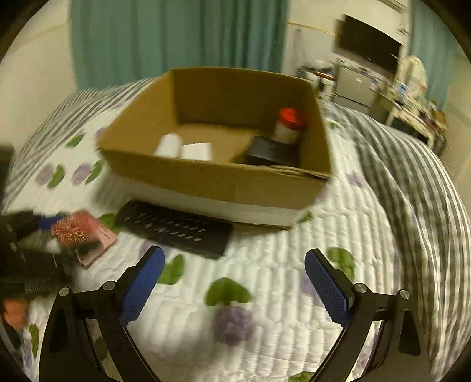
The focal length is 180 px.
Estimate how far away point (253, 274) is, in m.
0.18
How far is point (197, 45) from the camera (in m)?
1.47
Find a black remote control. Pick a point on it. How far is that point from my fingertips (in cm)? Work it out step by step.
Where the fingertips would meet: pixel (236, 247), depth ≈ 12.9 cm
Black remote control: pixel (174, 227), depth ≈ 19.1 cm
Ahead = object depth - fingertip depth = 19.1 - 12.9 = 6.2 cm
Right of the fingertips ≈ -6.9 cm
Down from the fingertips ≈ -0.3 cm
Straight-line distance = √(ahead² + right² + down²) = √(6.2² + (-6.9)² + (-0.3)²) = 9.3 cm
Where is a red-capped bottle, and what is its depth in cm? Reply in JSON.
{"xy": [288, 126], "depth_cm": 21.3}
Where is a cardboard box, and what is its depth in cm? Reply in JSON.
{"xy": [205, 176], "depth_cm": 13.6}
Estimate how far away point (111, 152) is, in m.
0.13
